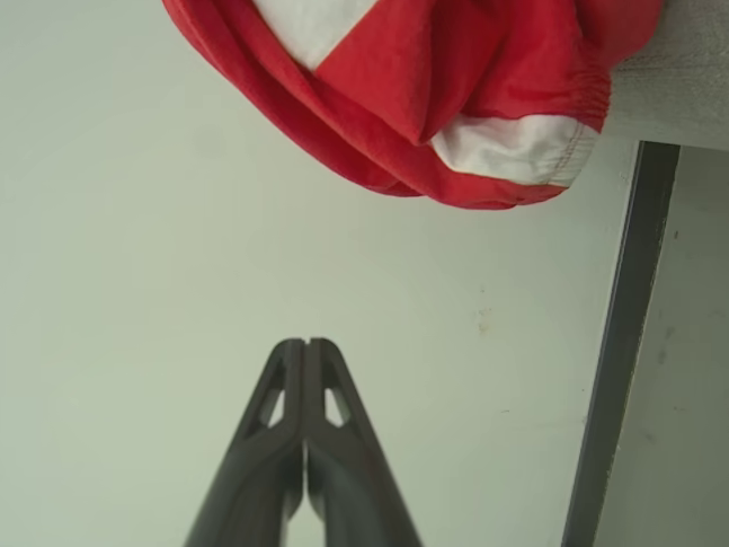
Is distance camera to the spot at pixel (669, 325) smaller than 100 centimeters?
yes
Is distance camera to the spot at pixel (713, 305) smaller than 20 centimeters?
no
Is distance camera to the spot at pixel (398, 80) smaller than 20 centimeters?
yes
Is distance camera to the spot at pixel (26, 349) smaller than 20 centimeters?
no
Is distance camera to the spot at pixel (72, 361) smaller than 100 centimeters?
yes
